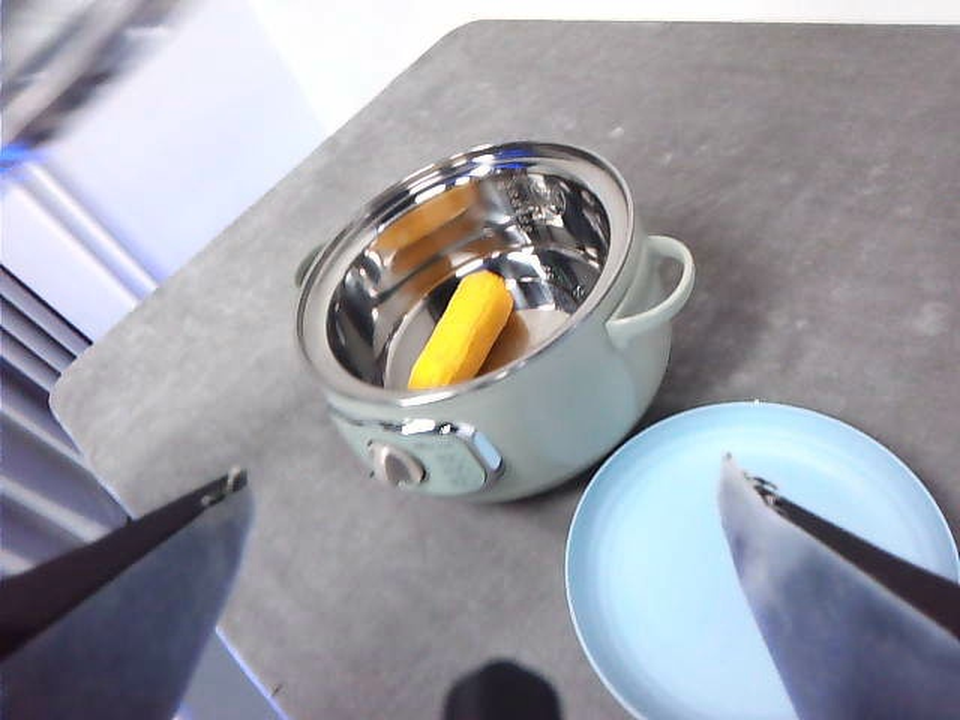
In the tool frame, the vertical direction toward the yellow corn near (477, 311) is down.
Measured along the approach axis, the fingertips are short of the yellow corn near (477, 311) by 35 centimetres.
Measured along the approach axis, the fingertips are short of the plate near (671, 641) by 17 centimetres.
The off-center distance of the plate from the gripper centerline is 10 centimetres right.
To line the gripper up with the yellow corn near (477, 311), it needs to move 1 centimetre left.
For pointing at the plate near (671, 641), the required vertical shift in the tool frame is down.
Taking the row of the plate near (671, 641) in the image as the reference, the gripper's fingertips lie above it.
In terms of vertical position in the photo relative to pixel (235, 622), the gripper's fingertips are further up.
